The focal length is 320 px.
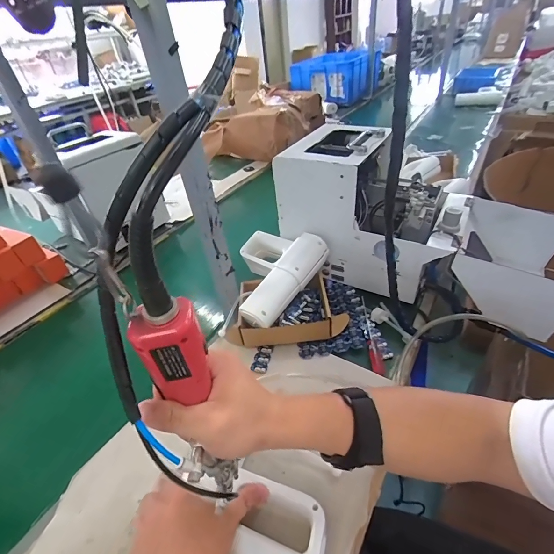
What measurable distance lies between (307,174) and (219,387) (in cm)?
44.9

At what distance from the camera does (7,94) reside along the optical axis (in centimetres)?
59.0

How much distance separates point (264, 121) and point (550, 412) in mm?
1232

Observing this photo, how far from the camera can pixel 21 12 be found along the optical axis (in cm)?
28.0

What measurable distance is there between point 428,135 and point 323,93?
3.001 ft

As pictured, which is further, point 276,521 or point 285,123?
point 285,123

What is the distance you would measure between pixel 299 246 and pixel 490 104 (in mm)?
2121

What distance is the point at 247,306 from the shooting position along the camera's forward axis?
562 millimetres

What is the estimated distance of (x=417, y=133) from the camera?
1.502 metres

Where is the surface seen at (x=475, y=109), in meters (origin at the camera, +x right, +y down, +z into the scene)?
(1.189, -1.006, 1.902)

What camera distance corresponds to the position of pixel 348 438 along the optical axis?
290 millimetres

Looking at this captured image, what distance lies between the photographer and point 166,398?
0.247 m

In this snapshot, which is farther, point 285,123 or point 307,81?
point 307,81

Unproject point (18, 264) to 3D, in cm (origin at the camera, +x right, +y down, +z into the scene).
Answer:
(-63.1, -3.1, 78.1)

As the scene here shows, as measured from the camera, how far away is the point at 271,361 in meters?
0.568

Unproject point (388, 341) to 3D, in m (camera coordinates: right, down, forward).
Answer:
(0.204, 0.118, 0.584)

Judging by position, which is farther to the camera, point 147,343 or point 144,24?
point 144,24

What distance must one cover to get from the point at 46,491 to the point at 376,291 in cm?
84.1

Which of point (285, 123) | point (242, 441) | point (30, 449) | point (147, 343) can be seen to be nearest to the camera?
point (147, 343)

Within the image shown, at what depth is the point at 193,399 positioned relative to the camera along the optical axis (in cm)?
24.7

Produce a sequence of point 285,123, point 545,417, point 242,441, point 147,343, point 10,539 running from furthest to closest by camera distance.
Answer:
point 285,123
point 10,539
point 545,417
point 242,441
point 147,343

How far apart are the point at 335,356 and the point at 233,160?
3.740ft

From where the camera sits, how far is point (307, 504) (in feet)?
1.188
